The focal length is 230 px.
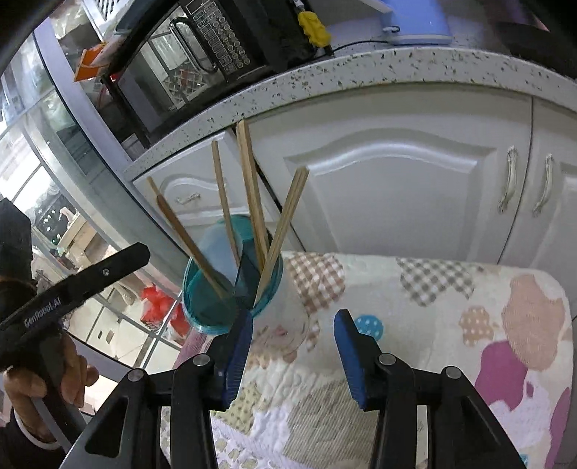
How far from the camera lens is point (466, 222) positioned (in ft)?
0.950

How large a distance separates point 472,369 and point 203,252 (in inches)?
13.00

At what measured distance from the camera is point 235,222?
0.799ft

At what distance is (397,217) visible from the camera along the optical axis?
354 mm

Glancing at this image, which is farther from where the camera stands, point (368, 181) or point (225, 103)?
point (368, 181)

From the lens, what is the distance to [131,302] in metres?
1.419

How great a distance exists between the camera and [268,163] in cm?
37.8

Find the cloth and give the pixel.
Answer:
(436,329)

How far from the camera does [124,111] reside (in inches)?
19.63

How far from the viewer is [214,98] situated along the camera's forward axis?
16.34 inches

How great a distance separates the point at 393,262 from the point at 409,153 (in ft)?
0.493

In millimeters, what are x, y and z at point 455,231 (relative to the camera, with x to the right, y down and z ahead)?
(281, -12, 313)

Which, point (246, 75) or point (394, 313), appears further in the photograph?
point (246, 75)

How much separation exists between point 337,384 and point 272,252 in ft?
0.563

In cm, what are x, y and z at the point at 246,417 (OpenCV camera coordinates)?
(-5.2, 21.9, 20.8)

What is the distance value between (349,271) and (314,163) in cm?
17.3

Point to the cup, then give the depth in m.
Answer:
(228, 288), 0.265 m

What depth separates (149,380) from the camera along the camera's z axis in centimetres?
5.8

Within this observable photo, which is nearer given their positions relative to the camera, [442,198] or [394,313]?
[394,313]

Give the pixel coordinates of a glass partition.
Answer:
(65, 173)
